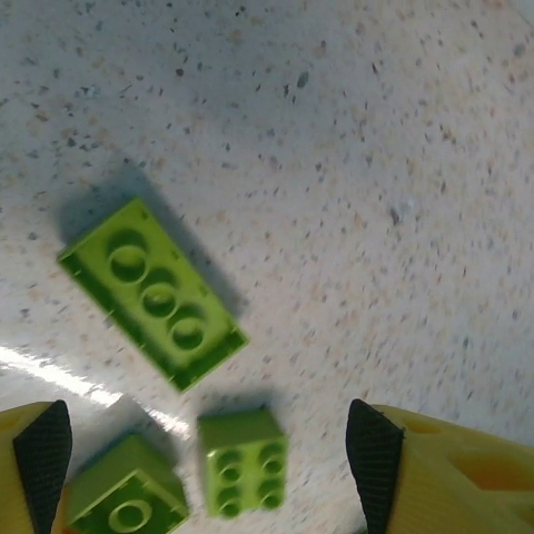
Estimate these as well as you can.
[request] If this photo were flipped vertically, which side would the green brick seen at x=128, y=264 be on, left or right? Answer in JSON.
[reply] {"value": "left"}
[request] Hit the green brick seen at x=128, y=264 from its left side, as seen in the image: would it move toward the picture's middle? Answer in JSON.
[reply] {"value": "yes"}
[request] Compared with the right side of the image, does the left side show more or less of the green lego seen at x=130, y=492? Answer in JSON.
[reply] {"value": "more"}
